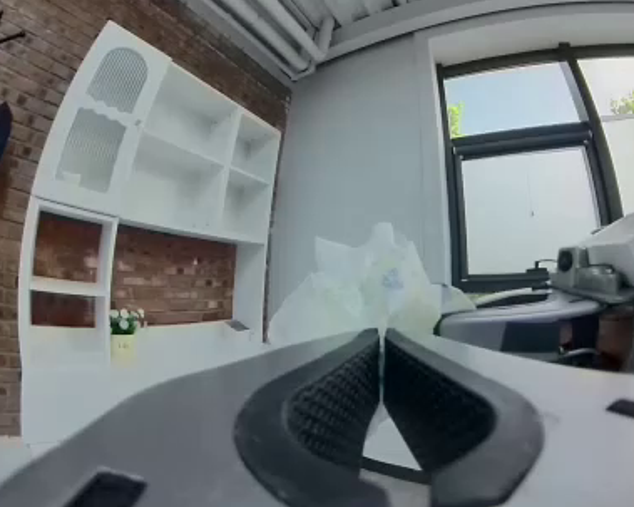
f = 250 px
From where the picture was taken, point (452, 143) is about 4 ft away.
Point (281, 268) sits 6 ft from the camera.
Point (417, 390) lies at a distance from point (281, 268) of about 5 ft.
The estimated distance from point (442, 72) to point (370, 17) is 2 ft.
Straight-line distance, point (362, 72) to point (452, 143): 3 ft.
